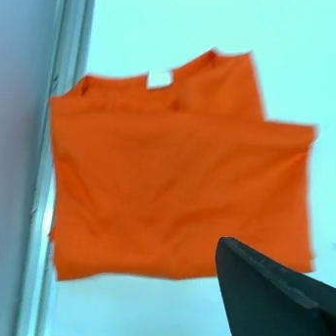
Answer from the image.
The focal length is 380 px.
Between the metal edge strip at (x=70, y=37) and the spot at pixel (x=248, y=327), the one that lies farther from the camera is the metal edge strip at (x=70, y=37).
The distance from the spot at pixel (x=184, y=271) to the spot at pixel (x=43, y=129) is 23.3 cm.
By my estimate, the spot at pixel (x=156, y=328) is 37.3 cm from the camera.
As the crow flies, the spot at pixel (x=195, y=12) to the metal edge strip at (x=70, y=37) is 14.7 cm.
The distance separating the spot at pixel (x=156, y=328) and the spot at pixel (x=237, y=117) is roughly 22.7 cm.
